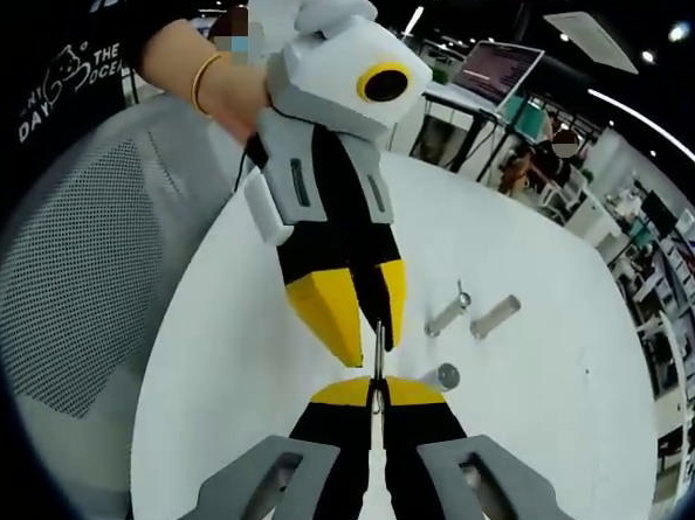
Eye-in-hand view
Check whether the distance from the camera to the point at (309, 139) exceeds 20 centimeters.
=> no
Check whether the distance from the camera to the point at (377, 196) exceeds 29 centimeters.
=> no
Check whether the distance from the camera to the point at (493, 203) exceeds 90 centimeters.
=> no
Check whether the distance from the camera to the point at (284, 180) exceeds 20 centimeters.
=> no
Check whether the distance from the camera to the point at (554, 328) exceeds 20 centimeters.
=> yes
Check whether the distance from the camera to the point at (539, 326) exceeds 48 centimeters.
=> no
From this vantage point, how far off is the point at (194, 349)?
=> ~17.2 centimeters
